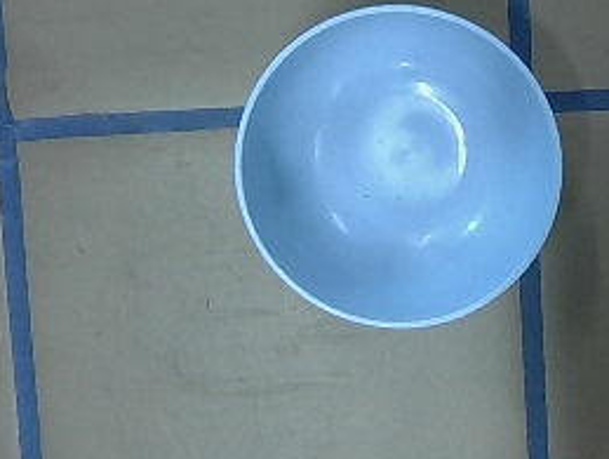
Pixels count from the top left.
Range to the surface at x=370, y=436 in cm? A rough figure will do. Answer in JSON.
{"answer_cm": 53}
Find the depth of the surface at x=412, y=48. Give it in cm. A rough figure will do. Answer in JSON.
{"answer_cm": 47}
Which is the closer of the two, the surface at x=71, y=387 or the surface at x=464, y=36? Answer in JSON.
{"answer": "surface at x=464, y=36"}
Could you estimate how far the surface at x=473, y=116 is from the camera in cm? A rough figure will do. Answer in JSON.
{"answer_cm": 48}
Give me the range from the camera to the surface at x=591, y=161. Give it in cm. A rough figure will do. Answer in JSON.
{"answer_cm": 49}
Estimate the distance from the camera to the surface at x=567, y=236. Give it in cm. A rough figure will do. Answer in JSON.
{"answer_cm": 50}
